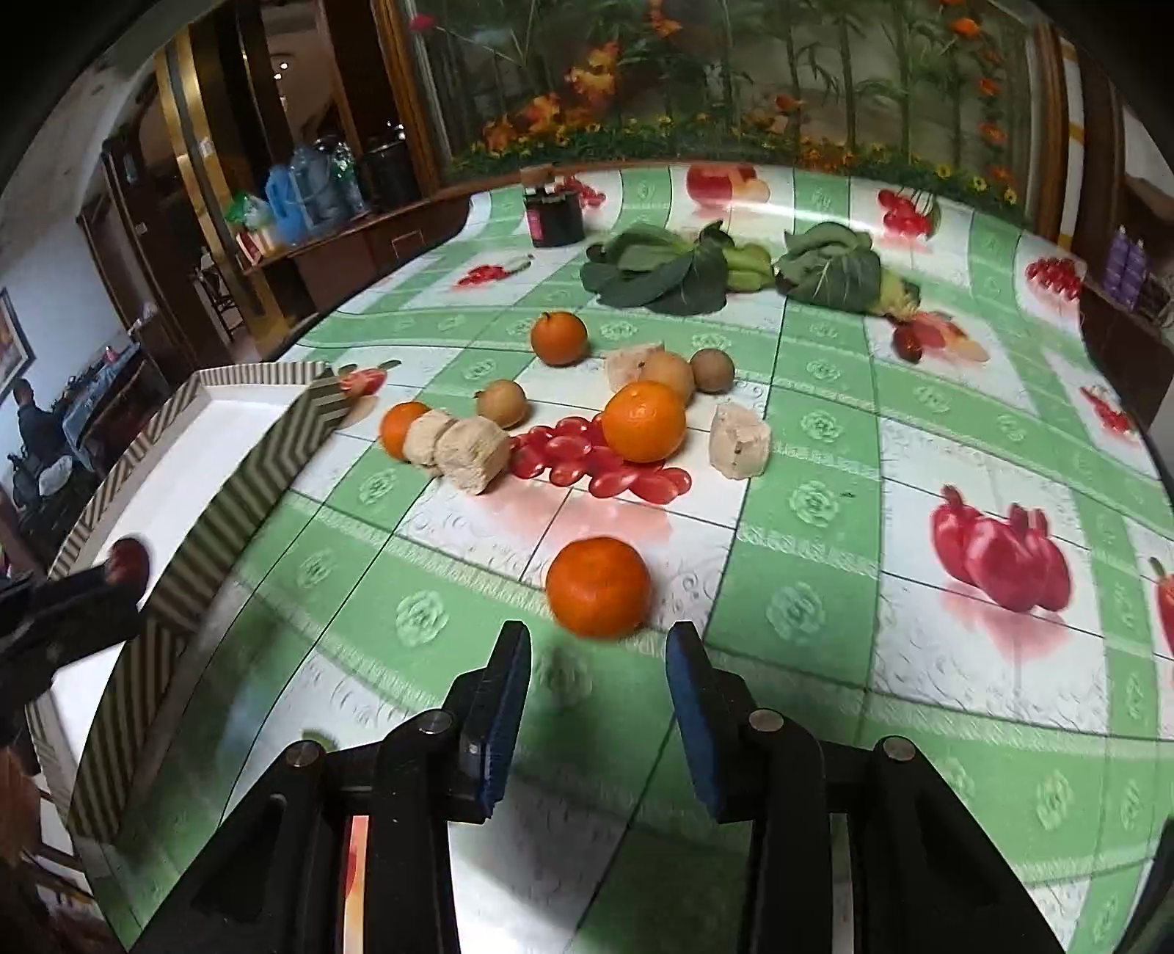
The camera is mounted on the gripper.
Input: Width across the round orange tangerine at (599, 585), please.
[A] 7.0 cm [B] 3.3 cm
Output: [B]
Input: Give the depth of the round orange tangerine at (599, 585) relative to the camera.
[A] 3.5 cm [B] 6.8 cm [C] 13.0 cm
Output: [C]
